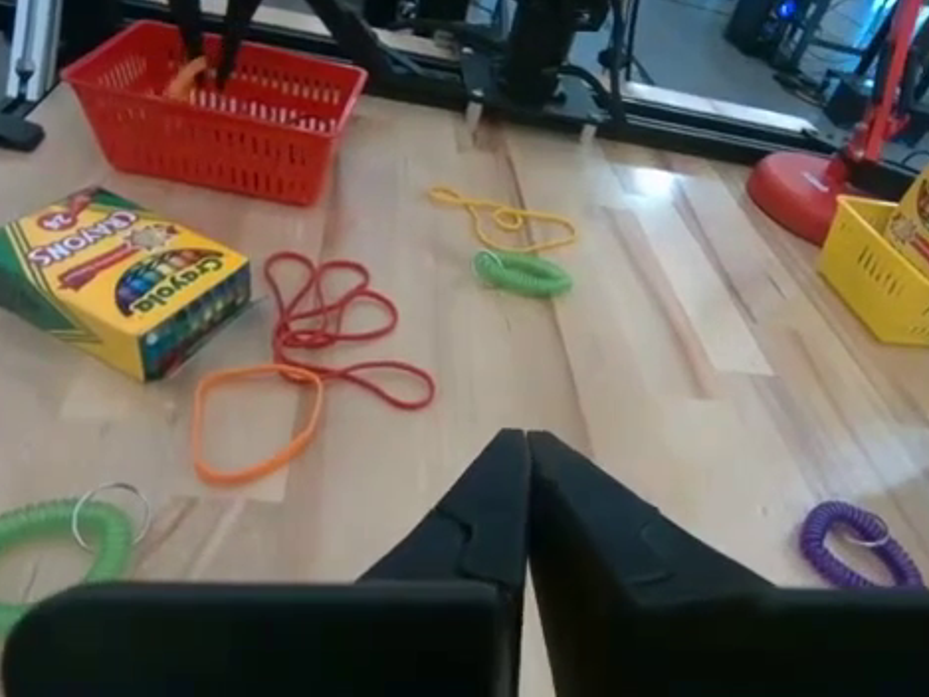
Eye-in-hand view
[request] A person stands in front of the camera, facing it. Which of their hands, left or right, is farther from the crayon box at pixel (115, 280)? Format: JSON
[reply] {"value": "left"}
[request] Suppose two copies of the purple coil at pixel (832, 515) slid sideways at the same speed in opposite directions. Which way, right or left, is the one that exits the photo last going? Format: JSON
[reply] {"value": "left"}
